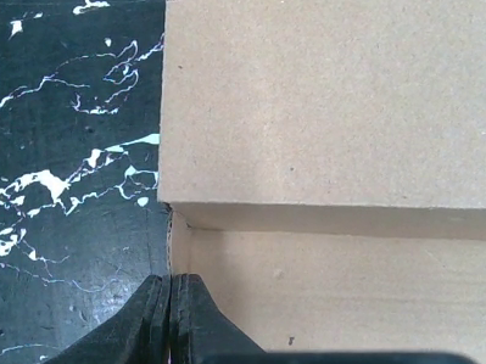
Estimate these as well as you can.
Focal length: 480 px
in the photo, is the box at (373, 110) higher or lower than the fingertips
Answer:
Higher
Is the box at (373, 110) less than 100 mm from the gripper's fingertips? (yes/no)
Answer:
Yes
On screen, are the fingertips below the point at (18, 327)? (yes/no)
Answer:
No
